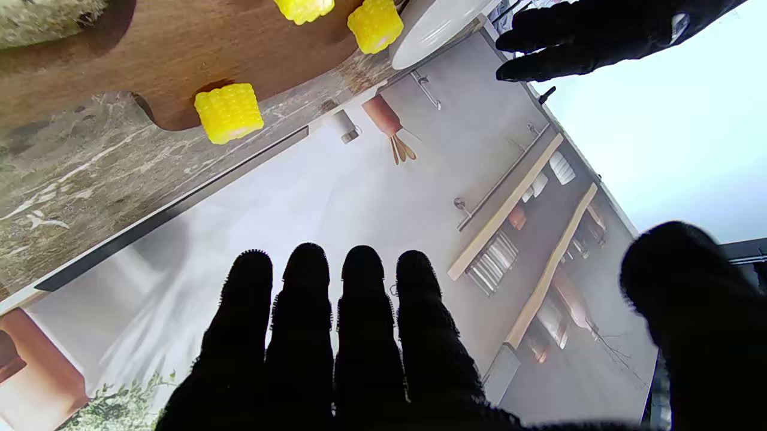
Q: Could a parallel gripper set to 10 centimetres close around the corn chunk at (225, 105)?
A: Yes
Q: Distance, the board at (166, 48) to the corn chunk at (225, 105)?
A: 6.5 centimetres
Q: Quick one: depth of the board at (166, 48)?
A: 18.5 centimetres
